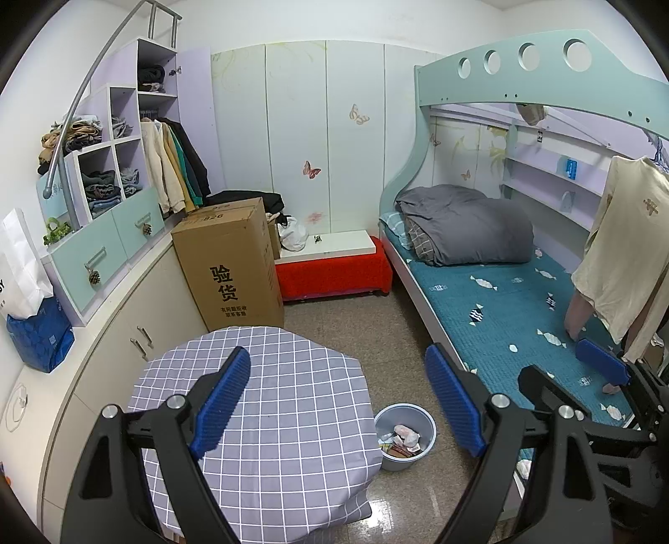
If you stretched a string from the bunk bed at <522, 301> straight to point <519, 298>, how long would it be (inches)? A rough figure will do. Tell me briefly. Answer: My estimate is 1 inch.
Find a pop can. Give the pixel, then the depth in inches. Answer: I don't see the pop can anywhere in the frame.
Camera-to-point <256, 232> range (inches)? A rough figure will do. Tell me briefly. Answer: Looks like 46 inches.
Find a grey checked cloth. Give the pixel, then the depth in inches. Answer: <267, 401>, 19 inches
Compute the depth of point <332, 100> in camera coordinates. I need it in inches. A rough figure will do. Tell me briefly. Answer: I'd estimate 56 inches.
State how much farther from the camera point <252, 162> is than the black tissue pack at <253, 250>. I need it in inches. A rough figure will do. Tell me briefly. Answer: I'd need a view that shows the black tissue pack, and this one doesn't.
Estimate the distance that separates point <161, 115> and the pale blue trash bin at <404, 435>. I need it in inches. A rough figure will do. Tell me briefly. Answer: ~91 inches
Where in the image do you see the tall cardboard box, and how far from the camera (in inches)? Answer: <230, 268>, 47 inches
